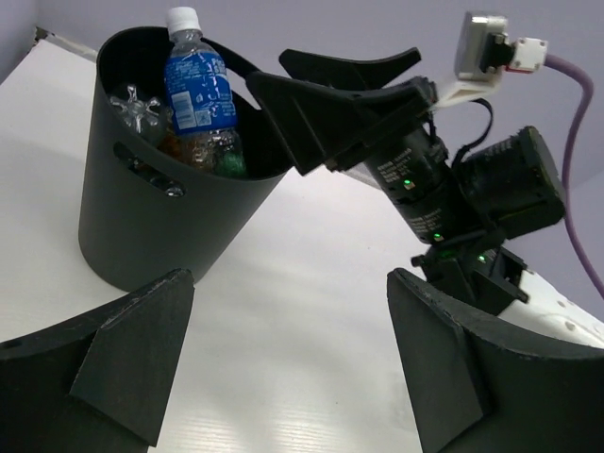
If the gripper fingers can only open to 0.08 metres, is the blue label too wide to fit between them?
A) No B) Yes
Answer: A) No
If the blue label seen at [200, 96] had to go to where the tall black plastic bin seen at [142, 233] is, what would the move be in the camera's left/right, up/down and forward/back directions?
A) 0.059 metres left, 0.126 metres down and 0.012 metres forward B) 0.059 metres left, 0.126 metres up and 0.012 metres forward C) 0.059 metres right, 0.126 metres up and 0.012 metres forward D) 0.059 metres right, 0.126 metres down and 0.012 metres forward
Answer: A) 0.059 metres left, 0.126 metres down and 0.012 metres forward
